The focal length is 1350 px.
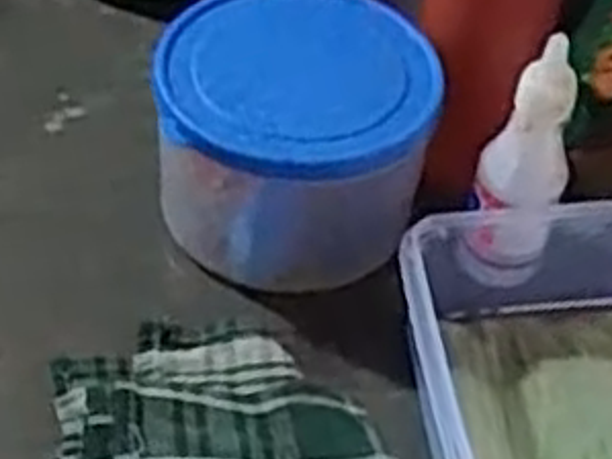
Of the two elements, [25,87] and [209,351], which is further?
[25,87]

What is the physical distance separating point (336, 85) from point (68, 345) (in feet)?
0.595

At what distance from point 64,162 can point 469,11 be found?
0.769 feet

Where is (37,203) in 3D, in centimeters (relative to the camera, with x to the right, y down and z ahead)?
(-14.3, -1.4, 71.2)

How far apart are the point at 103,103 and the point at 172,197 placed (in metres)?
0.101

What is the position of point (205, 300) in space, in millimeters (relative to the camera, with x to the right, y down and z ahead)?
(-50, 35, 667)

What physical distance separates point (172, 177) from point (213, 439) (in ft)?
0.532

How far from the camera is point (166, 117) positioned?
2.155ft

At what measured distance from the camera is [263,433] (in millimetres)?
598

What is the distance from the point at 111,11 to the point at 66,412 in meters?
0.313

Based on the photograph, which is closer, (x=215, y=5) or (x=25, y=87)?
(x=215, y=5)

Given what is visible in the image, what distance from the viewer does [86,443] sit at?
59.3 centimetres

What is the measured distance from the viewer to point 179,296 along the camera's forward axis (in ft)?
2.190

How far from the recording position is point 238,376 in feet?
2.058

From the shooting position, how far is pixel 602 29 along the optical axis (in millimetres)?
719

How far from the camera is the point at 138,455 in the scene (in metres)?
0.585

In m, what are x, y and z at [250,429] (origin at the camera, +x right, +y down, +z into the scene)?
(-0.025, 0.088, 0.600)

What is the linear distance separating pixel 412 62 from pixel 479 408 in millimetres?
171

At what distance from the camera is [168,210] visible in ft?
2.327

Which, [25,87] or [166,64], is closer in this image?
[166,64]

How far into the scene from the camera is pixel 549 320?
2.250 feet
